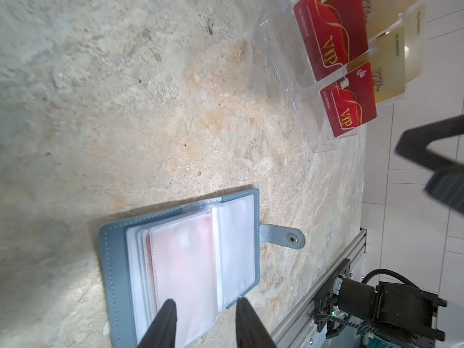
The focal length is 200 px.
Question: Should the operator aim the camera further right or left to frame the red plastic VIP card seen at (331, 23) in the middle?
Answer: right

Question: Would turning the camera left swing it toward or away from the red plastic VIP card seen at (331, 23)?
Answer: away from

